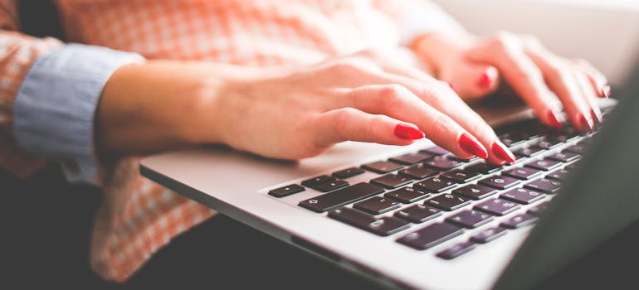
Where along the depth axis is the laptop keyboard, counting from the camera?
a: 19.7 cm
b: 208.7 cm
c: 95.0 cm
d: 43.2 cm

d: 43.2 cm

